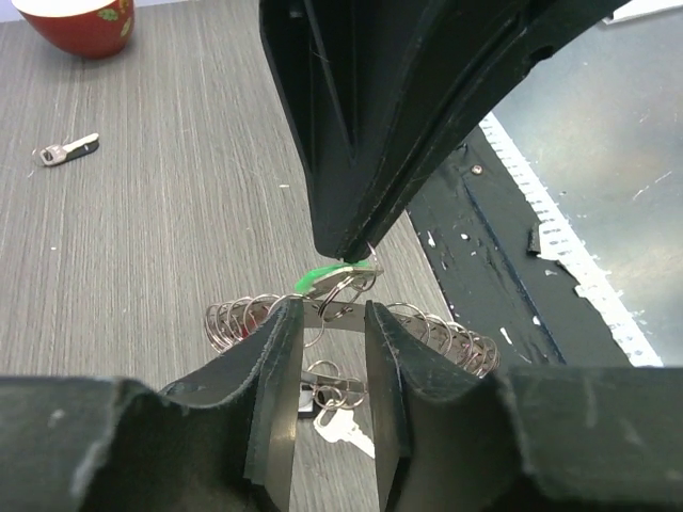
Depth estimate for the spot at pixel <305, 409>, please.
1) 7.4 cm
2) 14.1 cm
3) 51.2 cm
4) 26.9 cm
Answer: 4)
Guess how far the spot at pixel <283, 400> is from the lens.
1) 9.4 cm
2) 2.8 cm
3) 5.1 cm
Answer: 1)
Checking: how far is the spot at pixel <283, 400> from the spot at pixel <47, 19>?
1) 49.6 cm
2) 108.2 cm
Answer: 1)
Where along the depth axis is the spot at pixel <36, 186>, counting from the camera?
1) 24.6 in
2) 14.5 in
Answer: 2)
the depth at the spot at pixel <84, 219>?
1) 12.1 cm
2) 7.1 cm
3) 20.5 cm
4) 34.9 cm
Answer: 4)
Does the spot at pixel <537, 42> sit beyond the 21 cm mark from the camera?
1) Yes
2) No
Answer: 2)
